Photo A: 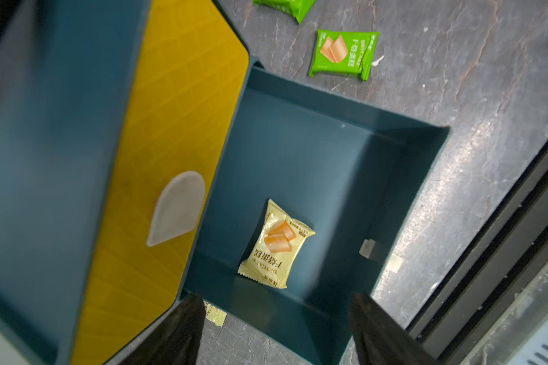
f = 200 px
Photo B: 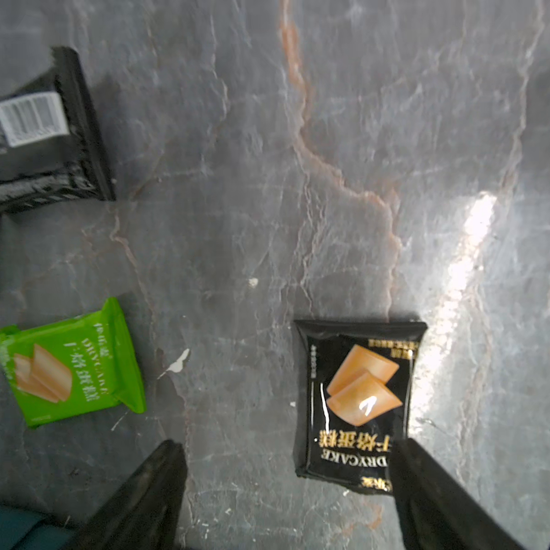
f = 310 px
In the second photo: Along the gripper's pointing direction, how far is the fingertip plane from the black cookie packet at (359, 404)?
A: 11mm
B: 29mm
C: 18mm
B
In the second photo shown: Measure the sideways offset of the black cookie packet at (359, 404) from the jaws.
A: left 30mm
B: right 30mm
B
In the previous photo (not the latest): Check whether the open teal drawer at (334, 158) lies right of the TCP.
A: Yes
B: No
A
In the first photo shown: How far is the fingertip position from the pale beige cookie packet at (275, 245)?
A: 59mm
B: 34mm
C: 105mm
C
